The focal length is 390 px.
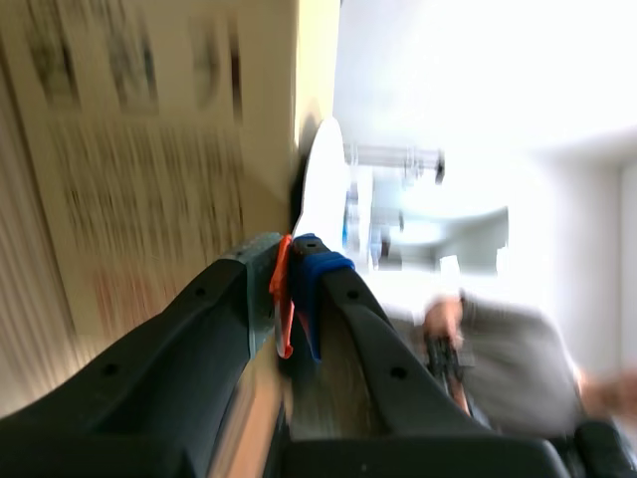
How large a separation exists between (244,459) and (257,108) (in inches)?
19.89

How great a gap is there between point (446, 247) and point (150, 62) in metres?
2.542

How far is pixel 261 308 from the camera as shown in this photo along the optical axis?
3.96 inches

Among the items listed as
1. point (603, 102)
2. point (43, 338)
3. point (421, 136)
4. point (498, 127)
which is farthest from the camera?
point (421, 136)

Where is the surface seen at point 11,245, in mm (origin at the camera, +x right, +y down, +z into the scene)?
(-117, 3, 144)

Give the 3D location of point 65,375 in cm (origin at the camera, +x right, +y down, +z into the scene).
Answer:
(-12.0, 6.5, 17.8)

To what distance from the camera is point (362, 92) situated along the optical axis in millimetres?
1960

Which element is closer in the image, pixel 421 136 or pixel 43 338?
pixel 43 338

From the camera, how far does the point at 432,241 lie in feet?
8.291

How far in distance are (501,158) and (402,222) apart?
29.06 inches

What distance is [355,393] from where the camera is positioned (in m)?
0.068

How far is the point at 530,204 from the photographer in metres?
2.417

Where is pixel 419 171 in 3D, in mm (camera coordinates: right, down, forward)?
(580, -396, 2379)

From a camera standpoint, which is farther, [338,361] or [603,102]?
[603,102]

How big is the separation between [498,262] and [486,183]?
50.2 centimetres

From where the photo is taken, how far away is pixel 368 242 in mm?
2523

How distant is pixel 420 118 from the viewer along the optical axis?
84.46 inches

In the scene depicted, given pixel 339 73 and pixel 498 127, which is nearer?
pixel 339 73

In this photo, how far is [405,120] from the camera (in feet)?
7.223

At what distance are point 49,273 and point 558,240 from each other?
2.704 meters

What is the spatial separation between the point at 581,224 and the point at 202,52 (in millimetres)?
2770

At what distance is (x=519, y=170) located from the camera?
2443mm

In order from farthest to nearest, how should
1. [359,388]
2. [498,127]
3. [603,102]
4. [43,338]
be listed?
[498,127]
[603,102]
[43,338]
[359,388]
